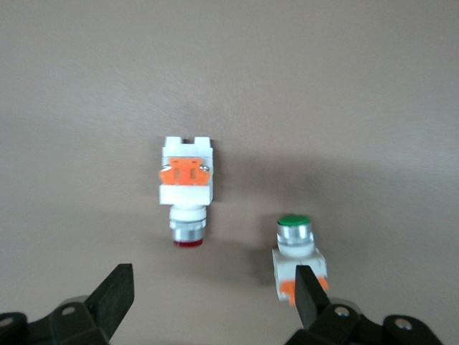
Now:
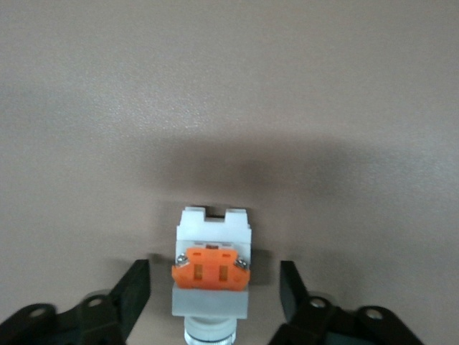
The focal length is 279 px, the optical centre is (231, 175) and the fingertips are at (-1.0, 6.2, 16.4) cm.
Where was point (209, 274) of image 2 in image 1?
[183, 175]
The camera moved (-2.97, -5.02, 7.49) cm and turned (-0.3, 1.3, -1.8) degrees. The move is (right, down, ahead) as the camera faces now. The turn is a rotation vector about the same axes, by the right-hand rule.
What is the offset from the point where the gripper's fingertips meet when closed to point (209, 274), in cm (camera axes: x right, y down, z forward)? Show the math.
Match in image 1: (183, 175)
Lens distortion: small
Corrected for the turn = (183, 175) rotated by (0.3, -1.3, 1.8) degrees = (177, 172)
Disparity in y = 172 − 274 = -102 px
Pixels from centre = 172 − 175 = -3 px
Depth = (focal length × move down − pixels from centre × move ahead) ÷ disparity = (279 × (-5.02) − (-3) × 7.49) ÷ (-102) = (-1400.58 − (-22.47)) ÷ (-102) = -1378.11 ÷ (-102) = 13.5 cm
Right of the camera = (x − centre x) × depth ÷ focal length = (209 − 231) × 13.5 ÷ 279 = -1.1 cm
Down from the camera = (y − centre y) × depth ÷ focal length = (274 − 175) × 13.5 ÷ 279 = 4.8 cm
From the fingertips = (right, down, depth) − fingertips = (-1.1, 4.8, 13.5) − (-1.0, 6.2, 16.4) = (-0.1, -1.4, -2.9) cm
Is that point where the fingertips would close? maybe
